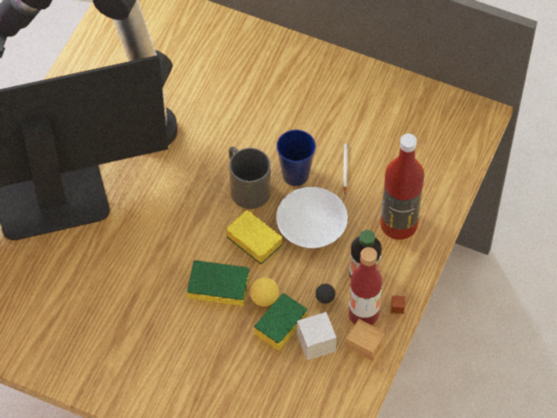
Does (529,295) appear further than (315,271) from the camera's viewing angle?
Yes

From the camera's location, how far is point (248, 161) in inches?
139.33

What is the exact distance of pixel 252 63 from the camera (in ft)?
12.262

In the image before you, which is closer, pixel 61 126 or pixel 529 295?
pixel 61 126

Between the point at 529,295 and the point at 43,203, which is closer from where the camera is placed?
the point at 43,203

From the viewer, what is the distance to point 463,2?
3.476 meters

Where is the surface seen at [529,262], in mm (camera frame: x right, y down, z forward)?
(603, 129, 4188)

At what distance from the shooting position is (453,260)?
13.747 feet

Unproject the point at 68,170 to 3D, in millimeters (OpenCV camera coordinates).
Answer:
(-421, -78, 3489)

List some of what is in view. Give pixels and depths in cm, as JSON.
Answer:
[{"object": "ball", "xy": [325, 293], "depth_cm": 339.9}, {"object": "monitor", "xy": [74, 143], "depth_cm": 341.7}]

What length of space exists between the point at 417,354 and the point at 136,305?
88.5cm

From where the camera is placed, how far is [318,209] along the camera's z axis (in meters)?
3.539

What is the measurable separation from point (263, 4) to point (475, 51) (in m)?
0.485

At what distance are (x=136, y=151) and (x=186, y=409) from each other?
0.542 m

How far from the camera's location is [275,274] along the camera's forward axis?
11.365ft

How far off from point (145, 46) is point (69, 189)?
372mm

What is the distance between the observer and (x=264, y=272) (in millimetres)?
3467

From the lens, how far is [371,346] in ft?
10.956
